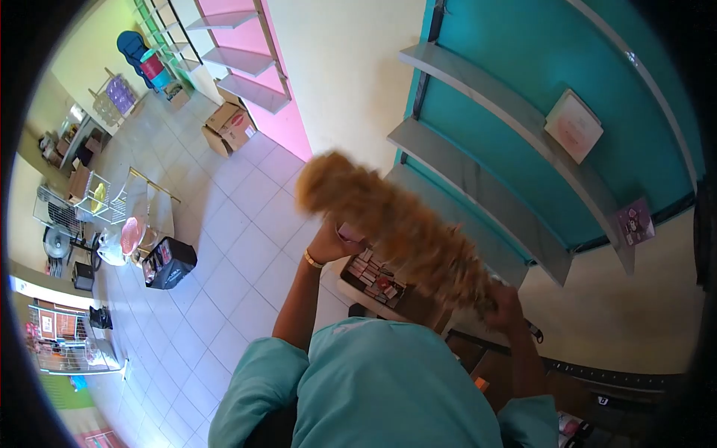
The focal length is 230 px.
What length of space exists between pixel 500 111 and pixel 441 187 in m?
0.49

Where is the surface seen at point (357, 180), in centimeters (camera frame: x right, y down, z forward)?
(-0.3, -6.1, 26.7)

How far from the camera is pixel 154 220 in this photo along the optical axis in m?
1.25

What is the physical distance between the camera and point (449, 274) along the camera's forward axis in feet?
0.92

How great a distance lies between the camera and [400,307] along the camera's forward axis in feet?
3.98

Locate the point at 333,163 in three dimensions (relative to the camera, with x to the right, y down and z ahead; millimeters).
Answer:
(-33, -84, 272)

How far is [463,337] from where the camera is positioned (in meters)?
1.06

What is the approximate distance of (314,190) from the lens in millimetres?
267

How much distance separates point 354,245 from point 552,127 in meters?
0.36

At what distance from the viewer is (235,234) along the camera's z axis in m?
1.37

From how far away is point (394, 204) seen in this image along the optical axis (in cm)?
27.4

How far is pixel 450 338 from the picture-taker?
110.7 cm

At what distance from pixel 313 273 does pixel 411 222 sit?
179 millimetres

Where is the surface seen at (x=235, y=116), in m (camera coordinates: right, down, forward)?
(-0.896, -0.830, 1.316)

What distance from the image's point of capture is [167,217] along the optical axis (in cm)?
126.3
